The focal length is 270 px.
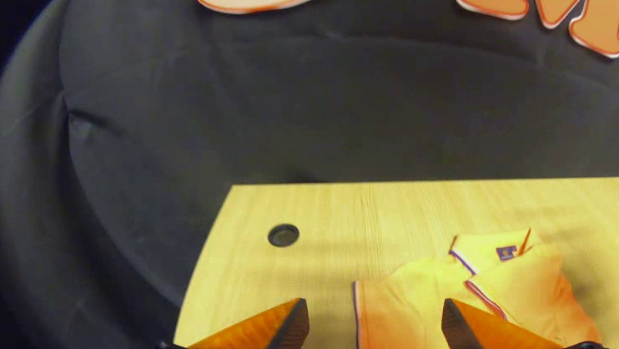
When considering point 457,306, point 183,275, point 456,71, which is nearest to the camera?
point 457,306

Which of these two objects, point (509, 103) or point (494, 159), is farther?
point (494, 159)

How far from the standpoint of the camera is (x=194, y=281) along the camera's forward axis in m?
0.396

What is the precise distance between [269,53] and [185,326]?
494 mm

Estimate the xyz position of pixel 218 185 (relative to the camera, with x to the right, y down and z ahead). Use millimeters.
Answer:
(-206, 25, 578)

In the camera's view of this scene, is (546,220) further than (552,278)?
Yes

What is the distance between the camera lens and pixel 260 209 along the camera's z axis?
53.0 centimetres

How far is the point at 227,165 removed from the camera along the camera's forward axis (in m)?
0.555

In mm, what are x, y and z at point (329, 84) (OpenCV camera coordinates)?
(26, -162, 404)

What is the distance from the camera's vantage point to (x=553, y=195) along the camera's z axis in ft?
1.332

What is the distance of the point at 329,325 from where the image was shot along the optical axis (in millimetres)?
298

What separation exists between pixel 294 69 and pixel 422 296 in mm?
426

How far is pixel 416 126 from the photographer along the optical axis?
0.425 m

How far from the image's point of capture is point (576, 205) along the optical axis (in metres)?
0.361

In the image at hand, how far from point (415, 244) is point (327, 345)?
0.227 m

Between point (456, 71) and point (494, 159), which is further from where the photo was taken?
point (494, 159)

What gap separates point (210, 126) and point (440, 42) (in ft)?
1.424

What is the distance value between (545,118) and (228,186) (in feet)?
2.226

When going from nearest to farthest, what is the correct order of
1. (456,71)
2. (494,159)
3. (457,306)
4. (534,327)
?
(457,306)
(534,327)
(456,71)
(494,159)

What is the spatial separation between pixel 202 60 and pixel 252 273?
415 millimetres

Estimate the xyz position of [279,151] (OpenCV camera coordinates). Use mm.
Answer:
(-60, -50, 512)

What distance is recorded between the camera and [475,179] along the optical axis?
0.483m

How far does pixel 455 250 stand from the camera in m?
0.350
